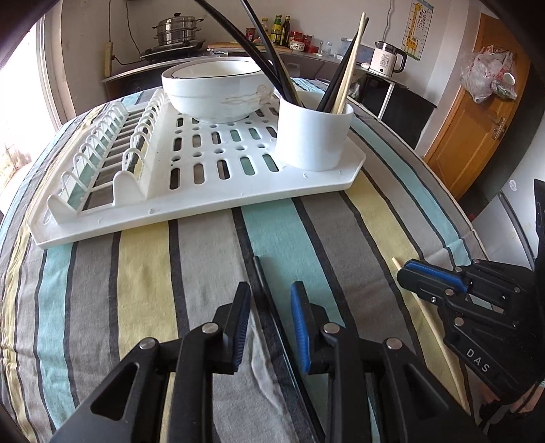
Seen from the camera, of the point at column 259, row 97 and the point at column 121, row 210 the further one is the point at column 259, row 97.
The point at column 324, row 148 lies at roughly 167 mm from the camera.
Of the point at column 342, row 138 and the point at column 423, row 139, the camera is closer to the point at column 342, row 138.
